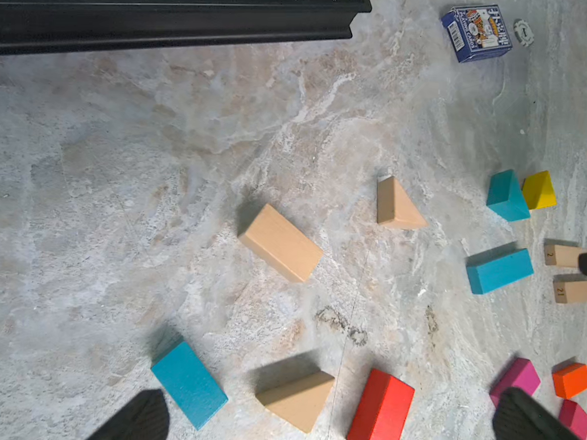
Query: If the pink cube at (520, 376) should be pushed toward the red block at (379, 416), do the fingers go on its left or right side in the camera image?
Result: right
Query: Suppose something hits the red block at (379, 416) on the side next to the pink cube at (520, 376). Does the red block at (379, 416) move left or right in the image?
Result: left
